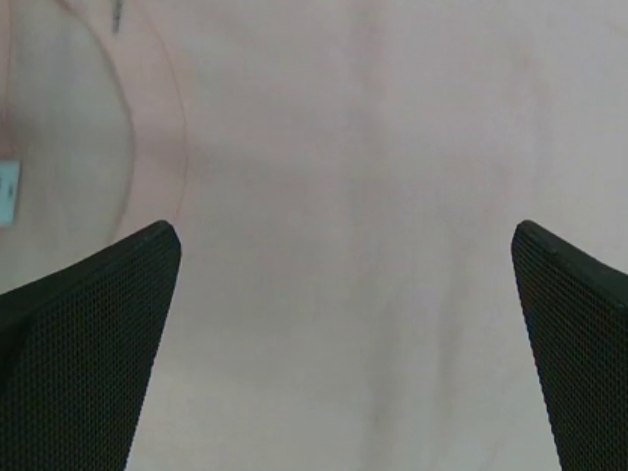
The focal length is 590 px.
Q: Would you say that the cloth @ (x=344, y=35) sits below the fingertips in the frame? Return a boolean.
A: False
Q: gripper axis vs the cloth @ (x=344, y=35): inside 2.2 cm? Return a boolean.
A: False
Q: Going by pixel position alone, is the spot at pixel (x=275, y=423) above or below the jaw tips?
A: Below
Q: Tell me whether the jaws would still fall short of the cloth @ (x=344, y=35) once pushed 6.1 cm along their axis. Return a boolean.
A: True
